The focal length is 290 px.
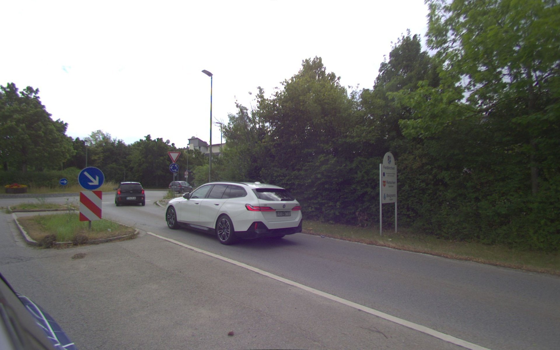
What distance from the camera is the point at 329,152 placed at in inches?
431

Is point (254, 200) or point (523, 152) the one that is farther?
point (523, 152)

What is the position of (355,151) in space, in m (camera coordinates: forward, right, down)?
(12.29, 3.38, -0.91)

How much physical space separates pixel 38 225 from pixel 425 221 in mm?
11627

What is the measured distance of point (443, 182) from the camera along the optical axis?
969 cm

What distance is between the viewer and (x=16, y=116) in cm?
2415

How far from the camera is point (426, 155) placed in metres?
9.66

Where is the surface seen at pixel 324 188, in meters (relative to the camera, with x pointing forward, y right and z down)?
(11.06, 1.85, 0.55)

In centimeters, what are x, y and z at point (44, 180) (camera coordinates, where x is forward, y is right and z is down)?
(2701, -2148, 62)

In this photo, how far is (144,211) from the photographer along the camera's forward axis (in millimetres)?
13472

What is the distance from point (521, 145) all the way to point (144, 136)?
54425 mm

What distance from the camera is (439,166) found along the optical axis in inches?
365

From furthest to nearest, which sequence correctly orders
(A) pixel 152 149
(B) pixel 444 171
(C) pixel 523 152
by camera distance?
(A) pixel 152 149, (B) pixel 444 171, (C) pixel 523 152

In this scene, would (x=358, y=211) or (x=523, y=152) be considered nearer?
(x=523, y=152)

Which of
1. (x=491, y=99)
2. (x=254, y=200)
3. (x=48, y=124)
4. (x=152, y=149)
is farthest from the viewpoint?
(x=152, y=149)

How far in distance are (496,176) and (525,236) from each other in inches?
63.9

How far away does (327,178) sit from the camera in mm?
10886

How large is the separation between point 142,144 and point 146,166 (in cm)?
450

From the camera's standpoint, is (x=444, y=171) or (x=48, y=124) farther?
(x=48, y=124)

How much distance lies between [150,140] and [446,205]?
50161 mm

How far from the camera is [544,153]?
287 inches

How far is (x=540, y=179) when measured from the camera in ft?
24.0

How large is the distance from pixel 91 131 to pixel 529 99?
62.9 metres
